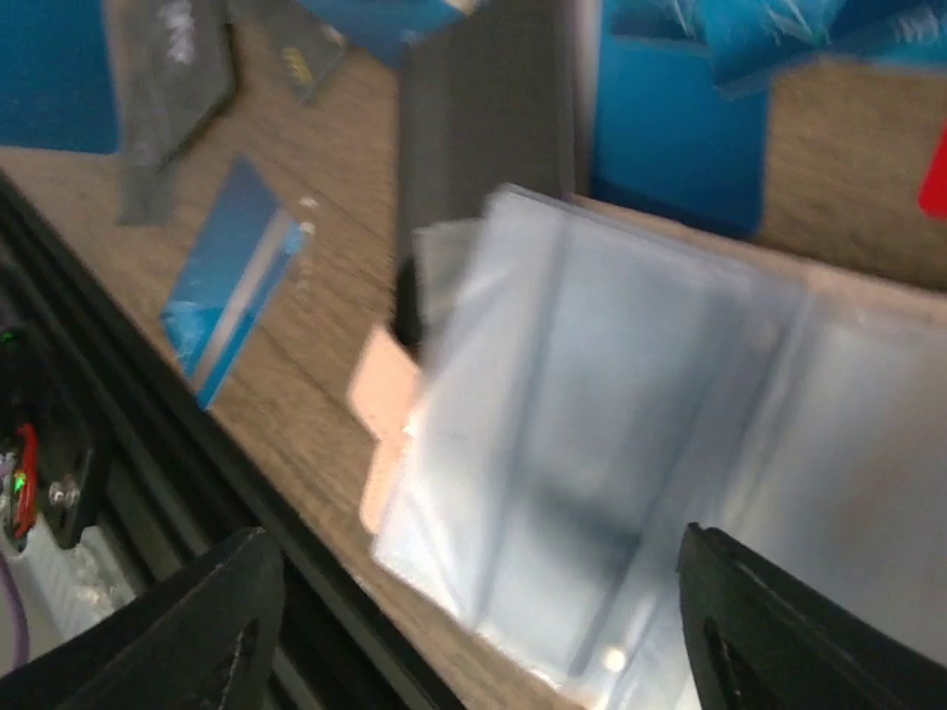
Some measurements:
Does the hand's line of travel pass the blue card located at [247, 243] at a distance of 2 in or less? no
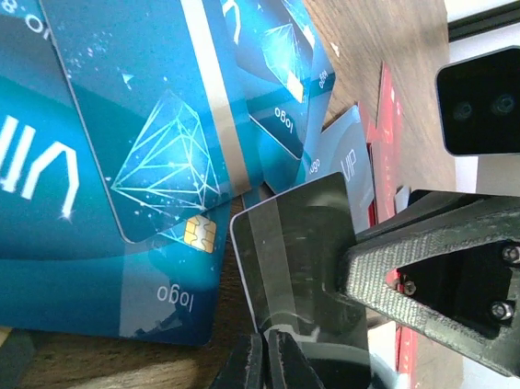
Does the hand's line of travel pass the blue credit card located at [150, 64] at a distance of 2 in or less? no
